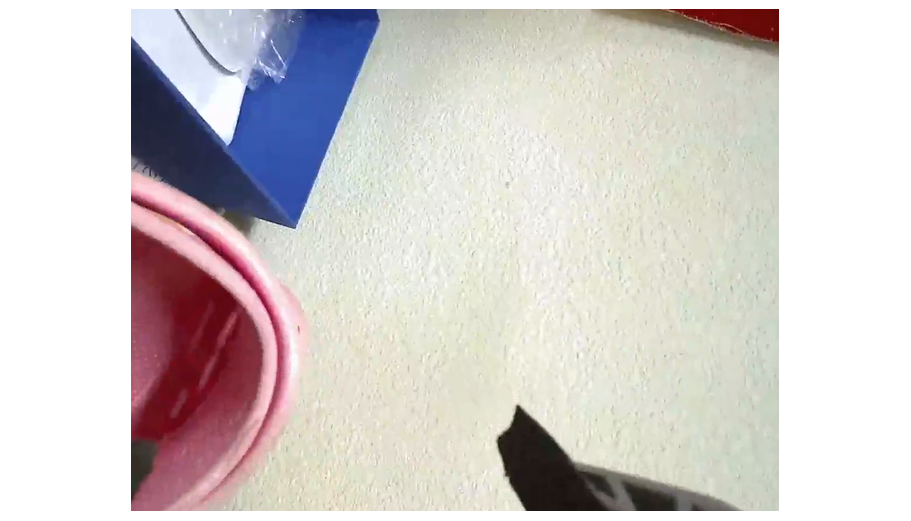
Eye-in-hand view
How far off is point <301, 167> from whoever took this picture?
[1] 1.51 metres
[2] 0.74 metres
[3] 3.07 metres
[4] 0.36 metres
4

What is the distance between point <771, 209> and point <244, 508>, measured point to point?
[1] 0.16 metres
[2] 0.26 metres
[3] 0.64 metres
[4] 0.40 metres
4

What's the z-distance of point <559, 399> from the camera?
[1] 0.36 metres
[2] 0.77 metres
1

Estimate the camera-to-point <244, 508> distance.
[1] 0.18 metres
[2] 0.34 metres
2

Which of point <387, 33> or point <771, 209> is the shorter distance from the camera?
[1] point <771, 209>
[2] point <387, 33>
1

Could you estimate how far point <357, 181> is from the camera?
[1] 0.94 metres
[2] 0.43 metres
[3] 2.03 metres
2

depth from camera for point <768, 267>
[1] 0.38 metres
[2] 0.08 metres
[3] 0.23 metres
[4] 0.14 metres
1

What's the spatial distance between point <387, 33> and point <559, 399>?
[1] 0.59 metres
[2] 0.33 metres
2

